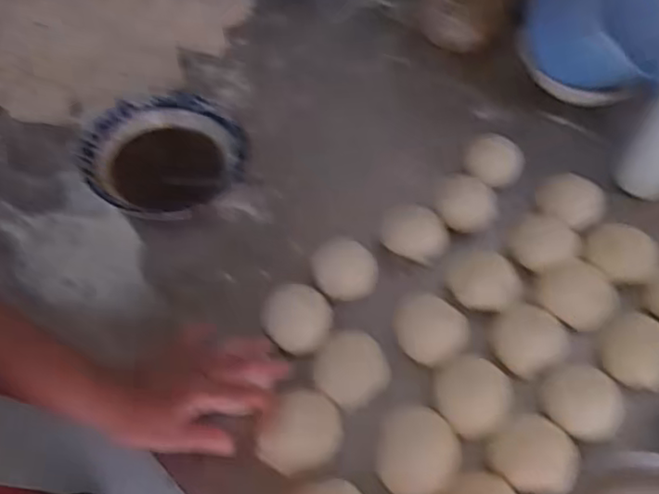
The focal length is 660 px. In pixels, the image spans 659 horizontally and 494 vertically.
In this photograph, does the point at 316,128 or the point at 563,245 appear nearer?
the point at 563,245

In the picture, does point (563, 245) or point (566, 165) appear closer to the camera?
point (563, 245)

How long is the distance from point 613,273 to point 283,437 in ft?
1.31

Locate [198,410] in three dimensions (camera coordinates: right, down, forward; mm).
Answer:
(-108, 135, 547)

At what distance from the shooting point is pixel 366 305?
26.69 inches

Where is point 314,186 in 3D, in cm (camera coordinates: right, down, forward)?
(-1.7, -6.8, 74.5)

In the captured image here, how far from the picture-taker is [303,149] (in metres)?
0.79

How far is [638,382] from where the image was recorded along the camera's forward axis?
636 millimetres

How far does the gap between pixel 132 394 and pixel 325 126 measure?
431 millimetres

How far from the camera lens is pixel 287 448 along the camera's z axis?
573 mm

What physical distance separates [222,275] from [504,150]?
35.2 cm

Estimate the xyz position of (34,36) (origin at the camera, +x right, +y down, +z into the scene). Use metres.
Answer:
(-0.361, -0.258, 0.814)

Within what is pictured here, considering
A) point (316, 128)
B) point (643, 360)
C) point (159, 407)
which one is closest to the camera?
point (159, 407)

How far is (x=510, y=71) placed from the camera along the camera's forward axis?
86.5 centimetres

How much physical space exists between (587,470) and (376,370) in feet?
0.68

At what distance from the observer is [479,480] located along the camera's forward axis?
56.0 centimetres

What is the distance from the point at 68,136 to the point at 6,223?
12.7 centimetres

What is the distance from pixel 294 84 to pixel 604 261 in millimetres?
444

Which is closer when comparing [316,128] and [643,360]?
[643,360]

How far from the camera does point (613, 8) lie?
780 mm

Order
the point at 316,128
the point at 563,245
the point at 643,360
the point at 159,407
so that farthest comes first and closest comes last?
the point at 316,128
the point at 563,245
the point at 643,360
the point at 159,407

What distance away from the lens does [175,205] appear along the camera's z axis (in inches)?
27.19

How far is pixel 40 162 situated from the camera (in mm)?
748
